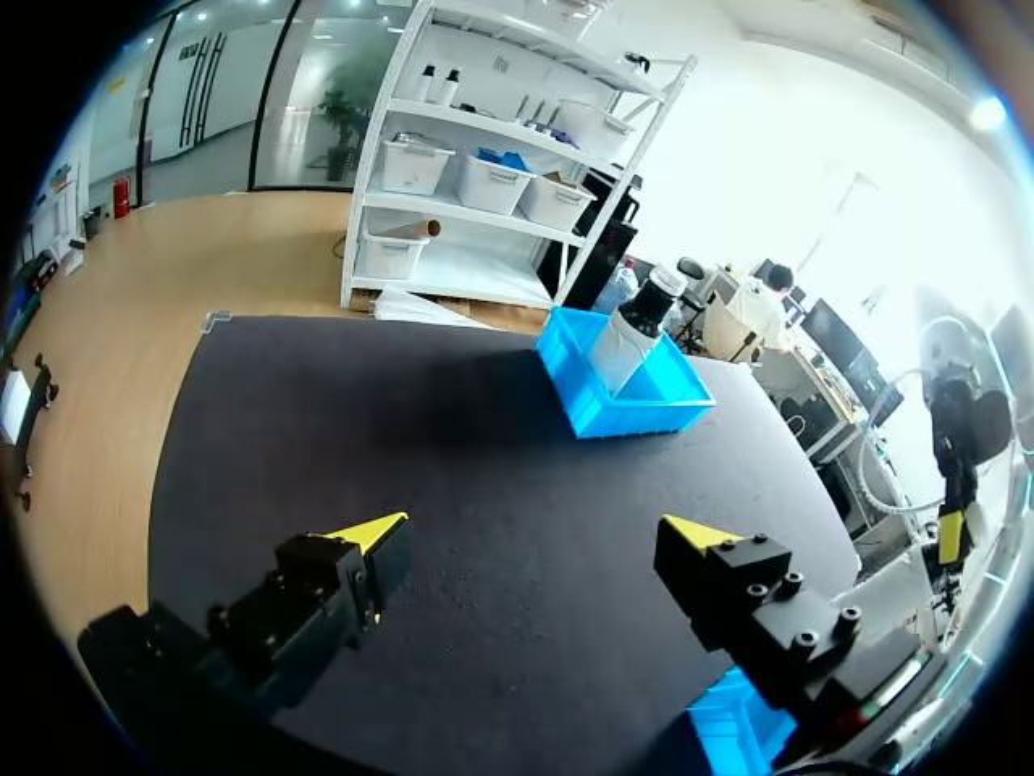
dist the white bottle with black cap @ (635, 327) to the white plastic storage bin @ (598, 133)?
1341 mm
